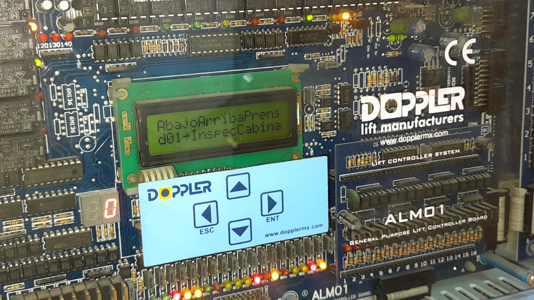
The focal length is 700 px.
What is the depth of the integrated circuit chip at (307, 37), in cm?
32.3
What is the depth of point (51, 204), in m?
0.294
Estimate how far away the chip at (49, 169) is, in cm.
29.4
